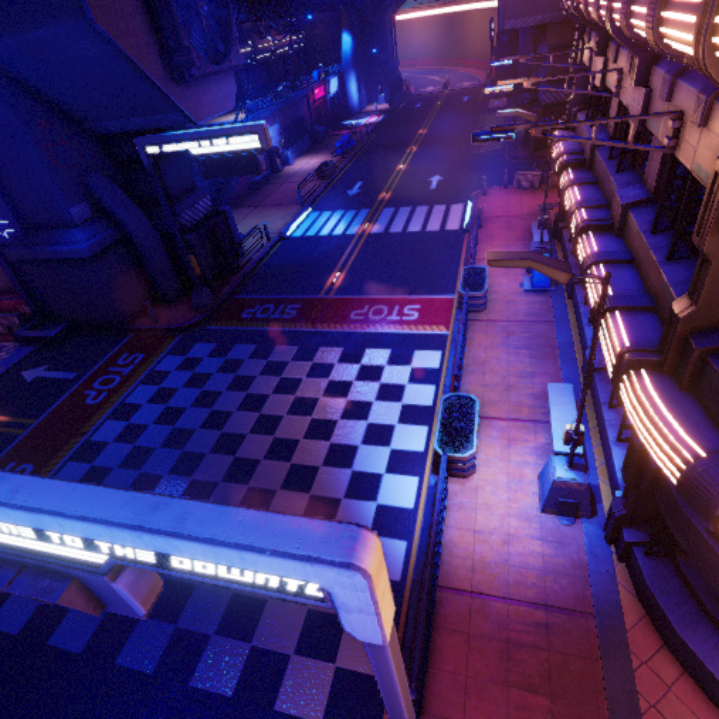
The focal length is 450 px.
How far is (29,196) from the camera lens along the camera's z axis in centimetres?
1792

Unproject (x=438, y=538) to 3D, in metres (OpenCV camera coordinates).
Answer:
(1.73, 3.88, 9.95)

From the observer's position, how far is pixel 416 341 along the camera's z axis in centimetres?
1672

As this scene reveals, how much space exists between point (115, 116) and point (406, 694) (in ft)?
68.6

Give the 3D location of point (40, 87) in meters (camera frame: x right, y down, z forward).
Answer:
(-11.44, -9.77, 16.09)

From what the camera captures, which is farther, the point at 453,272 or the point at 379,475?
the point at 453,272

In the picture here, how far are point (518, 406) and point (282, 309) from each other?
11.1 m

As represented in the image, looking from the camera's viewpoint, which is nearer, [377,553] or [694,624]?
[377,553]

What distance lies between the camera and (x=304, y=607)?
975 centimetres

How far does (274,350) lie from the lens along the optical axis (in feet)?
57.6

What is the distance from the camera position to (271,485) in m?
12.4

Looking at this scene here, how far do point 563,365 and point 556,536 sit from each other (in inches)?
236

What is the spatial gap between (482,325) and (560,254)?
6392mm

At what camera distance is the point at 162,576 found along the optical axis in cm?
1079

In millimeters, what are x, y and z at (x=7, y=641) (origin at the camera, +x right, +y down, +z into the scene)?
(-7795, 6243, 10091)

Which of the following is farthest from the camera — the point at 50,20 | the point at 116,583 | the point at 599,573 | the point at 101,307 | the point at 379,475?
the point at 101,307

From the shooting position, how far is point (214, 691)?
344 inches

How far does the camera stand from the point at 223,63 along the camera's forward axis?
17494mm

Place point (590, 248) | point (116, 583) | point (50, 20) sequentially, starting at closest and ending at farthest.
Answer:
point (116, 583) → point (590, 248) → point (50, 20)

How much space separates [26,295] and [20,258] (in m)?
2.73

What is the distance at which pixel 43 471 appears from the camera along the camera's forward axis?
14.2m

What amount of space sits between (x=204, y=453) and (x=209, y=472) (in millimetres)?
863

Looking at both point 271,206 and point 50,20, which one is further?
point 271,206
